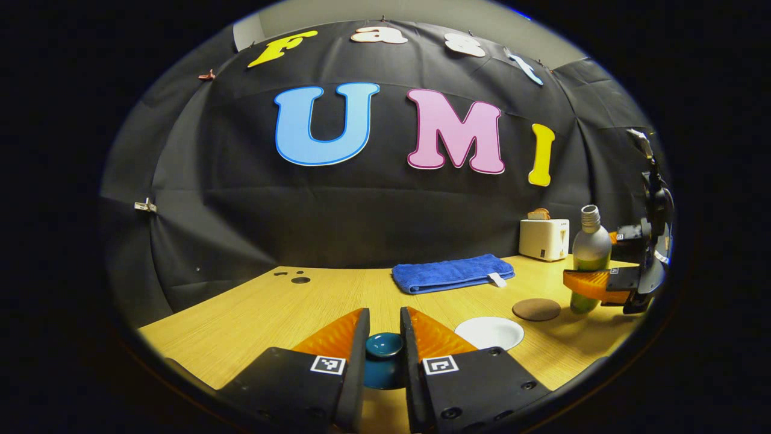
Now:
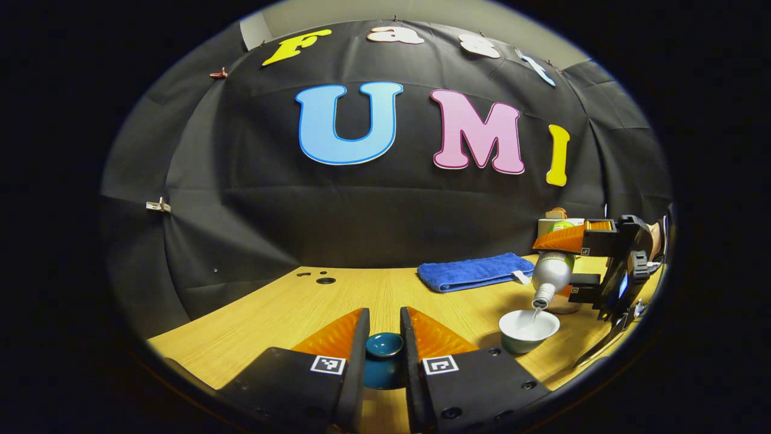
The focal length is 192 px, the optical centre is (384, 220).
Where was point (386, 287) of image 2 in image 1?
[358, 287]
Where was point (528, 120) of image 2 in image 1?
[511, 120]
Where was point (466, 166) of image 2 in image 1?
[442, 165]
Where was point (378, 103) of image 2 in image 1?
[353, 104]
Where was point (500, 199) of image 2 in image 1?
[478, 200]
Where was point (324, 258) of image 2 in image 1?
[301, 258]
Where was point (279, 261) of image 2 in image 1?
[257, 260]
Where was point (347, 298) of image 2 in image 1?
[317, 298]
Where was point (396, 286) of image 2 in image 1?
[368, 286]
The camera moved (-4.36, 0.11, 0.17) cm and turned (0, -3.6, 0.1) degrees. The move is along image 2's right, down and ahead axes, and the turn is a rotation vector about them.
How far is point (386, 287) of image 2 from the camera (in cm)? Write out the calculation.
In image 1: (358, 287)
Lens distortion: too large to triangulate
Estimated depth ≈ 47.2 cm
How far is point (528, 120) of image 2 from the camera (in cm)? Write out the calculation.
In image 1: (511, 120)
Lens distortion: too large to triangulate
Estimated depth ≈ 49.8 cm
